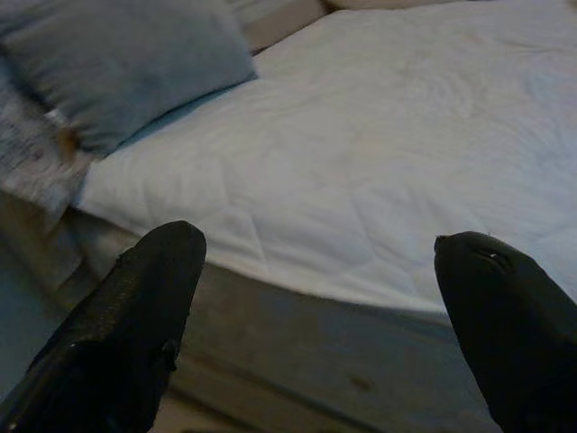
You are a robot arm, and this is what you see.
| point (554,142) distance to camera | 41.0 cm |
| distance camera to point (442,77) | 60.9 cm |
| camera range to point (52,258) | 56.7 cm |
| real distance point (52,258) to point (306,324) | 42.5 cm |
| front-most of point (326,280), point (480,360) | point (480,360) |
